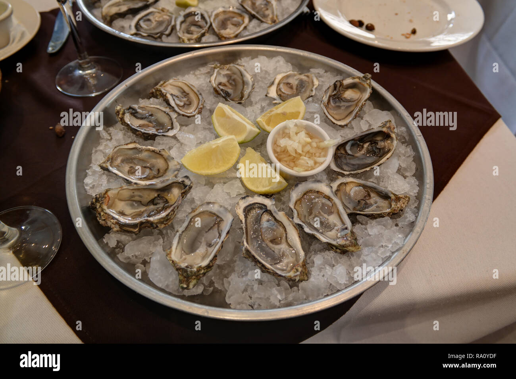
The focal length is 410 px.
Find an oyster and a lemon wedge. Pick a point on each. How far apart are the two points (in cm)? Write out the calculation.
Oyster: at (140, 205), depth ≈ 39.0 cm
Lemon wedge: at (212, 156), depth ≈ 39.9 cm
Gap across the image ≈ 8.3 cm
Depth gap = 39.9 - 39.0 = 0.9 cm
Total distance = √(gap across the image² + depth gap²) = √(8.3² + 0.9²) = 8.3 cm
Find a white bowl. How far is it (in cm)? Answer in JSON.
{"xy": [309, 129], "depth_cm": 42.4}
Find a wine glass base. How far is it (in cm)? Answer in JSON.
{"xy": [89, 77], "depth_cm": 51.7}
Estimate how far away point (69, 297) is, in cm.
35.7
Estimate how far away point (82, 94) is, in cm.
50.1
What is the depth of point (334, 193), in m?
0.397
